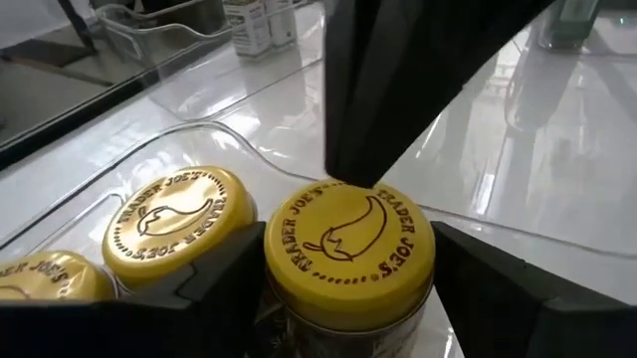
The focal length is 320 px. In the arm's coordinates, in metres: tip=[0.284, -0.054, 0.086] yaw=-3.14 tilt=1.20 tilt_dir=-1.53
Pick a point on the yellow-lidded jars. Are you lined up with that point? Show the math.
Yellow-lidded jars: at (348, 250)
Spot straight below the gripper: (350, 238)
Offset right in the picture ~ 0.000 m
Offset up in the picture ~ -0.016 m
Picture right, in the arm's axes = (cos(yaw), sin(yaw)) = (cos(-3.14), sin(-3.14)) = (-1.000, -0.002)
Picture up, in the arm's axes = (-sin(yaw), cos(yaw)) = (0.002, -1.000)
Move = offset right * picture right + offset up * picture up = 0.000 * (-1.000, -0.002) + (-0.016) * (0.002, -1.000) = (0.000, 0.016) m
New position = tip + move = (0.284, -0.054) + (0.000, 0.016) = (0.284, -0.038) m
Length of the move = sqrt(0.000**2 + 0.016**2) = 0.016 m
Lined up (within 0.02 m)? 0.016 < 0.02, so yes
